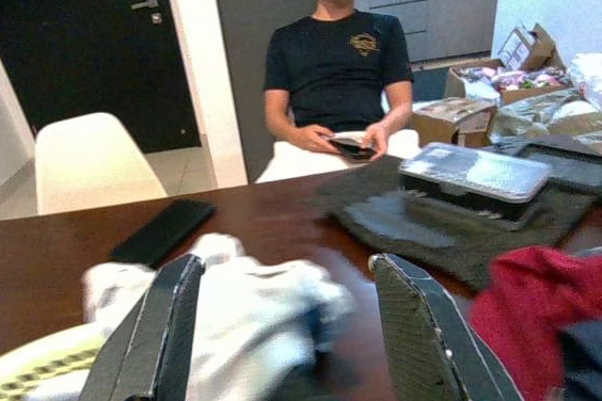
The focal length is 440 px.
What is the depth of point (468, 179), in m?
0.52
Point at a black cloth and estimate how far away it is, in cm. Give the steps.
Position in the image: (335, 66)
Endpoints: (265, 82), (409, 64)
Apparent size = sqrt((409 - 265)^2 + (82 - 64)^2) = 145 px
Real size ≈ 42.4 cm
Distance = focal length * real size / apparent size = 440 * 42.4 / 145 = 128.7 cm
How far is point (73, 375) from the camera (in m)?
0.29
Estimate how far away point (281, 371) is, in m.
0.28
